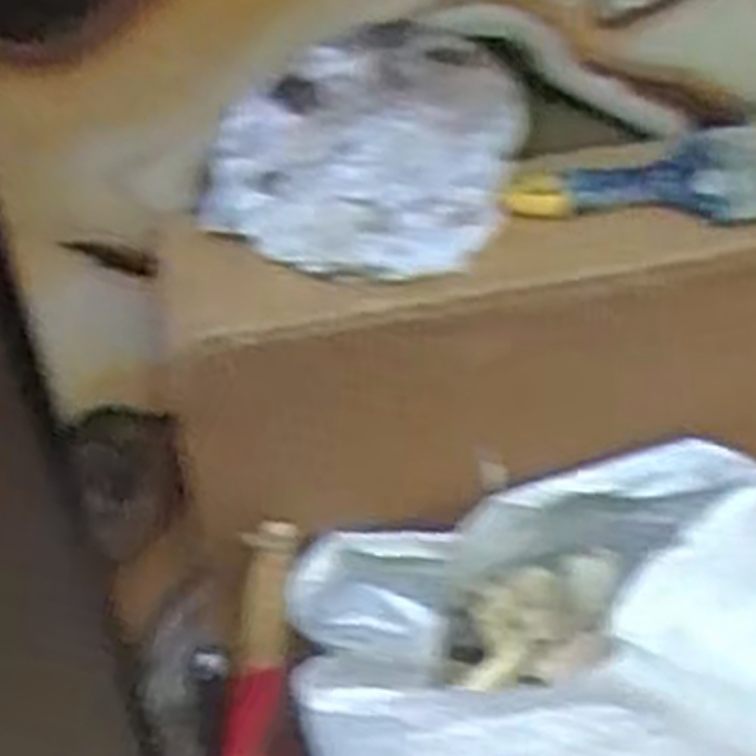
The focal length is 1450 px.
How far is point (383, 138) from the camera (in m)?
0.780
